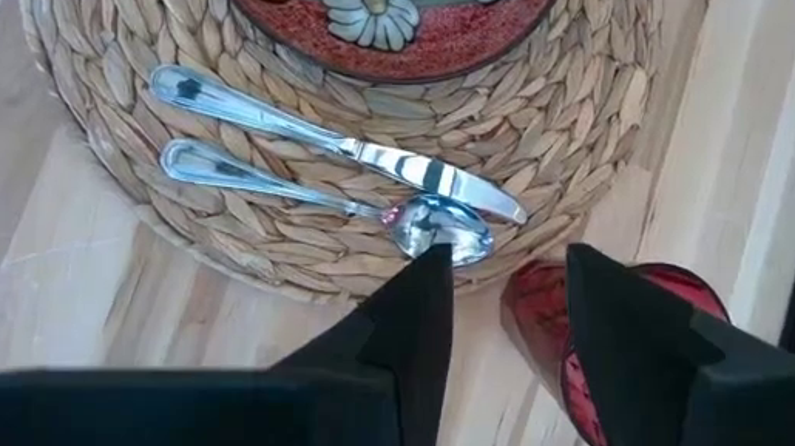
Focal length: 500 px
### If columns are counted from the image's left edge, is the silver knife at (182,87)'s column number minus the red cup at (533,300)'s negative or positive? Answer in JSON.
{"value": "negative"}

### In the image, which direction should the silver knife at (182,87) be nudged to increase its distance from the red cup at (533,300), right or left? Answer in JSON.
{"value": "left"}

